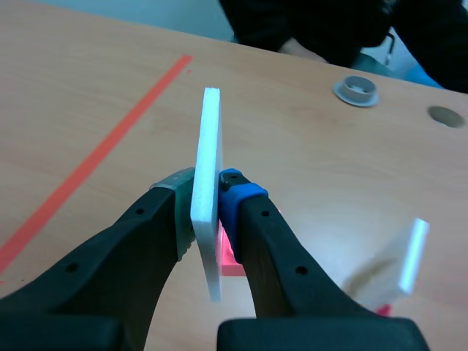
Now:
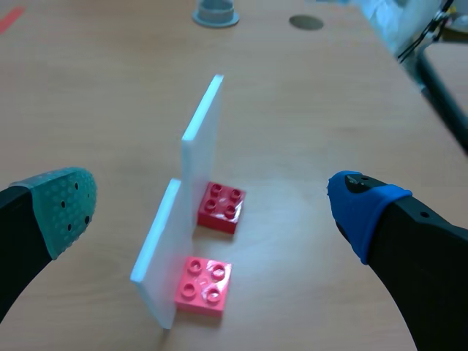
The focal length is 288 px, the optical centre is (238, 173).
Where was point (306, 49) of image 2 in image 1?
[444, 147]
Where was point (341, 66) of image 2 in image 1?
out of view
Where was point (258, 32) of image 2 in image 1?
[395, 118]
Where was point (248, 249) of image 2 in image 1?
out of view
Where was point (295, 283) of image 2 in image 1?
out of view
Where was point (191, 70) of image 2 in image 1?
[331, 148]
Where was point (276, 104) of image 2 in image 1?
[411, 206]
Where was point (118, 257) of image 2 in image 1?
hidden
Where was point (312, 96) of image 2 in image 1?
[449, 204]
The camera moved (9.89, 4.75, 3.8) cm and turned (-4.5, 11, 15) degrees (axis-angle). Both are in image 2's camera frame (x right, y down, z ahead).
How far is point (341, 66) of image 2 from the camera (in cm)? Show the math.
Same point in image 1: out of view, so can't triangulate
Depth by eye ≈ 41.9 cm
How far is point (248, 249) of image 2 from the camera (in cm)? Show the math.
Same point in image 1: out of view, so can't triangulate
Depth by eye ≈ 23.2 cm
